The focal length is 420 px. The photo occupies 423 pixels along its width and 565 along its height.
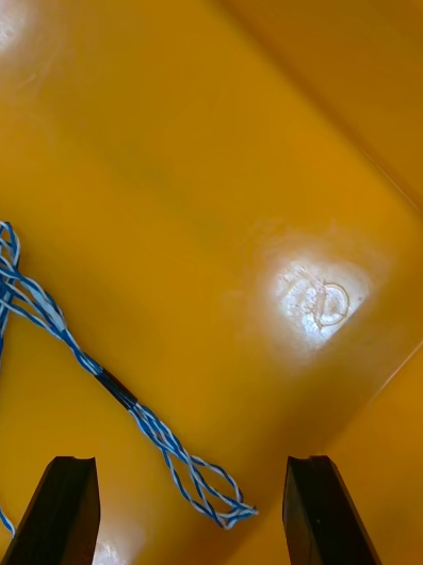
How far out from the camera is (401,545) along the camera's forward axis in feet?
0.476

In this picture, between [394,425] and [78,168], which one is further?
[394,425]

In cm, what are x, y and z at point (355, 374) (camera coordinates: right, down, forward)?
(6.2, 4.0, 18.6)

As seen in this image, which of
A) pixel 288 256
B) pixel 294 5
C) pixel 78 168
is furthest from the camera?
pixel 288 256

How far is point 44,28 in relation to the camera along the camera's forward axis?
0.446ft

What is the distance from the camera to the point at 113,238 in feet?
0.506

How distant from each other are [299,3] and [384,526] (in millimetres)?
175

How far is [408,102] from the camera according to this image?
12.8cm

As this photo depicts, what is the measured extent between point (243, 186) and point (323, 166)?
0.108ft

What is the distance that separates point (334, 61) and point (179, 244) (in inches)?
3.20

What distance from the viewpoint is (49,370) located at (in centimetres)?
15.9

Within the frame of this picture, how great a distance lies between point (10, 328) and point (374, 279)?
146mm

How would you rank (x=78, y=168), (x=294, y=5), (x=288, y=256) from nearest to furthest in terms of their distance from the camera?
1. (x=294, y=5)
2. (x=78, y=168)
3. (x=288, y=256)

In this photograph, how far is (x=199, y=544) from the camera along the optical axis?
7.35 inches

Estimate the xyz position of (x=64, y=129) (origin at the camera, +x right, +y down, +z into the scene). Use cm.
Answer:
(-5.2, -5.4, 14.4)

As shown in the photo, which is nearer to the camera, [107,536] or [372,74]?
[372,74]

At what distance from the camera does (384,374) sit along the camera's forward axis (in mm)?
189

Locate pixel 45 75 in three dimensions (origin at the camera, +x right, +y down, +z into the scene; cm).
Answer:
(-5.7, -7.2, 13.9)

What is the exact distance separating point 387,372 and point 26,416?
0.497ft

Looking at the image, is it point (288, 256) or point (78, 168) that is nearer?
point (78, 168)

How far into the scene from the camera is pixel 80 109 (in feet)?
0.470

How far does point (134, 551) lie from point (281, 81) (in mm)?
201

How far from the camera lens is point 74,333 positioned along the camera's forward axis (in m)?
0.158
